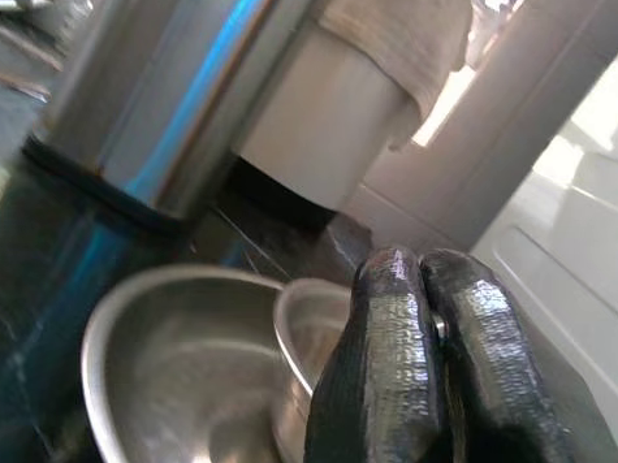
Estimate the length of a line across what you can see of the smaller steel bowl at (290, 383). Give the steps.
Actual span ~ 7.9 cm
Edges: (275, 439), (320, 280)
Span in the image = sqrt((320 - 275)**2 + (439 - 280)**2) = 165 px
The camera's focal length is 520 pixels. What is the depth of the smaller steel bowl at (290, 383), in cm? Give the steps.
Depth = focal length * actual span / span in the image = 520 * 7.9 / 165 = 24.9 cm
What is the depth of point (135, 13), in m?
0.304
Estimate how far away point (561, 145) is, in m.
0.490
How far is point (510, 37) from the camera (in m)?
0.620
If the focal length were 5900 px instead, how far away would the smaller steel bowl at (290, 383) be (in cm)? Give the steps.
Depth = focal length * actual span / span in the image = 5900 * 7.9 / 165 = 282.5 cm
